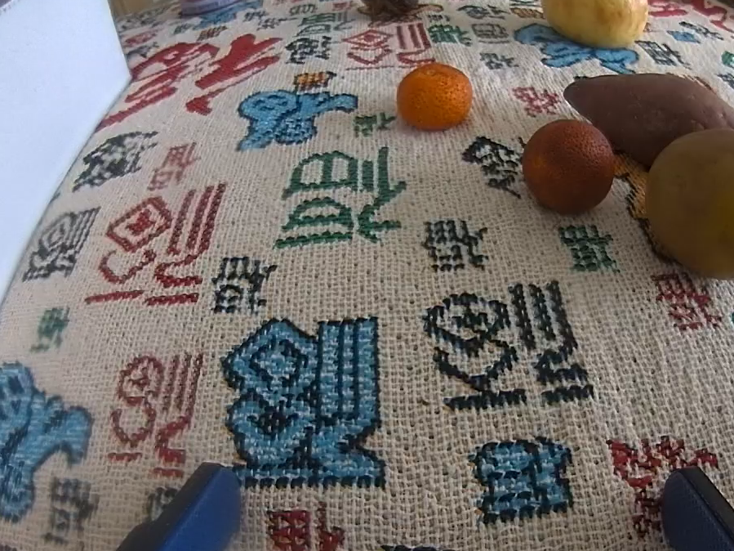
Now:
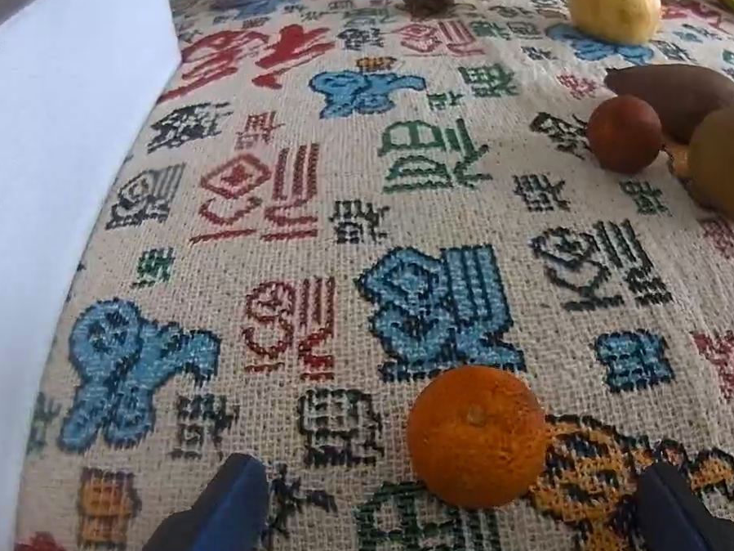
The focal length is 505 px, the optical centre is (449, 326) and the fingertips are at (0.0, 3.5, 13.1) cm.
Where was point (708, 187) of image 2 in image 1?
[665, 236]
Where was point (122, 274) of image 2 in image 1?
[26, 334]
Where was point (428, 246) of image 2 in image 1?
[305, 318]
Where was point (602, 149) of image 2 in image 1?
[537, 186]
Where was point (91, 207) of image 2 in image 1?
[13, 252]
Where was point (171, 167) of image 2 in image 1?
[87, 210]
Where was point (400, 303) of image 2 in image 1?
[261, 391]
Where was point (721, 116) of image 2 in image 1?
[686, 144]
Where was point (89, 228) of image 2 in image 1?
[8, 278]
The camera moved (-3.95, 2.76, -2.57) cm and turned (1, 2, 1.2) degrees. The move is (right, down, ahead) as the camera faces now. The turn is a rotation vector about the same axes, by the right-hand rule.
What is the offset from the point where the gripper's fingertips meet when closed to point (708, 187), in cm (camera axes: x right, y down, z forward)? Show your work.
Match in image 1: (665, 236)
Lens distortion: too large to triangulate
Depth by eye ~ 17.2 cm
Right of the camera ~ 10.0 cm
Down from the camera ~ -5.4 cm
Offset = (right, down, depth) - fingertips = (10.0, -5.4, 17.2) - (0.0, 3.5, 13.1) = (10.0, -8.9, 4.1) cm
Is that point where the fingertips would close? no
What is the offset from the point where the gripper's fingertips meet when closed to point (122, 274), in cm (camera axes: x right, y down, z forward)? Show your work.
Match in image 1: (26, 334)
Lens distortion: too large to triangulate
Depth by eye ~ 15.7 cm
Right of the camera ~ -12.0 cm
Down from the camera ~ -1.9 cm
Offset = (right, down, depth) - fingertips = (-12.0, -1.9, 15.7) - (0.0, 3.5, 13.1) = (-12.0, -5.4, 2.6) cm
Is that point where the fingertips would close? no
